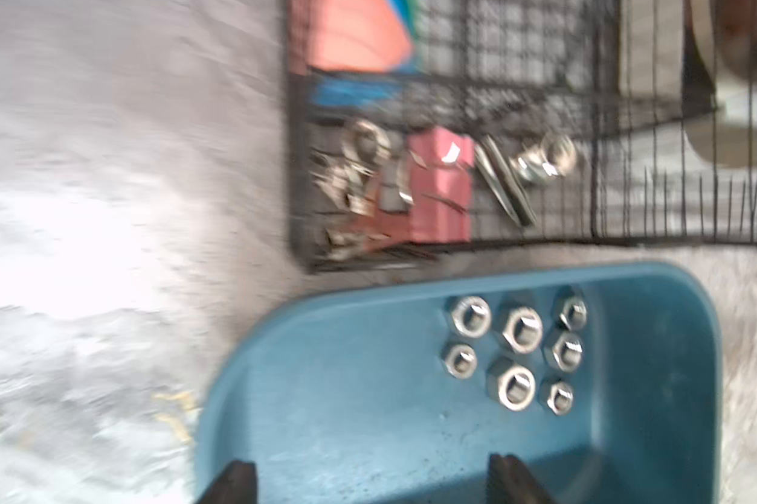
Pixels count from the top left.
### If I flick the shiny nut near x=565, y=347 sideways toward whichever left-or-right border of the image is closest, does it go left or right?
Right

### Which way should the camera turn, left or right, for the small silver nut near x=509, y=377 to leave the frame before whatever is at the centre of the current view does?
Left

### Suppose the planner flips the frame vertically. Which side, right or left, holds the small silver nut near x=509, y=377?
Right

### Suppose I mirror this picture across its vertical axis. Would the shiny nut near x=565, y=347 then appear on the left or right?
Left

